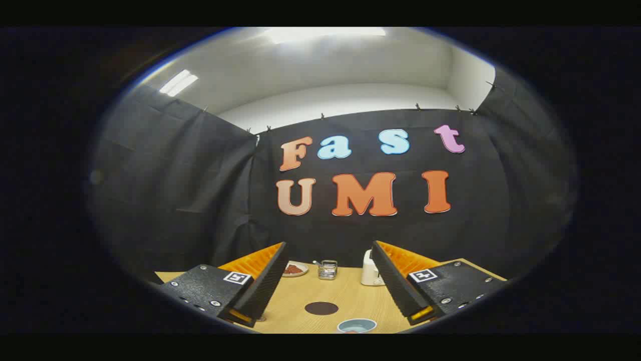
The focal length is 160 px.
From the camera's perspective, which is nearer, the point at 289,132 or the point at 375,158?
the point at 375,158

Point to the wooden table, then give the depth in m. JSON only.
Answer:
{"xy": [295, 301], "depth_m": 0.480}

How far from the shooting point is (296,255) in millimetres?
1120

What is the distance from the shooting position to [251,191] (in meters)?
1.42

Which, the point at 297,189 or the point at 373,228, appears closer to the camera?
the point at 373,228

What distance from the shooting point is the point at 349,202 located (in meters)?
1.04

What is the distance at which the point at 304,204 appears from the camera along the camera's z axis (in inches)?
46.41

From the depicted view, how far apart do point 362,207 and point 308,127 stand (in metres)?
0.88

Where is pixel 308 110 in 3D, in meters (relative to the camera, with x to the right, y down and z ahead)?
(-0.168, -0.933, 1.551)

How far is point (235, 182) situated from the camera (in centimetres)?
133.6

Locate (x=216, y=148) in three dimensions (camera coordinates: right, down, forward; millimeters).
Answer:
(-949, -388, 1179)

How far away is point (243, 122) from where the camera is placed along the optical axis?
1.93 metres

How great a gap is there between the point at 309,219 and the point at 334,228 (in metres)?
0.20

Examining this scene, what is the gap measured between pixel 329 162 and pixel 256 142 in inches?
36.27

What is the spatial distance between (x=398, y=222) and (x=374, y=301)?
0.56 metres

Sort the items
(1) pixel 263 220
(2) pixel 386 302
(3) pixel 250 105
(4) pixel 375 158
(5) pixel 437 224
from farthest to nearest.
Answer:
(3) pixel 250 105 → (1) pixel 263 220 → (4) pixel 375 158 → (5) pixel 437 224 → (2) pixel 386 302

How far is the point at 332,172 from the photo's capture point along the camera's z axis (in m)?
1.13

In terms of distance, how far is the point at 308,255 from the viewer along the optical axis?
3.552ft
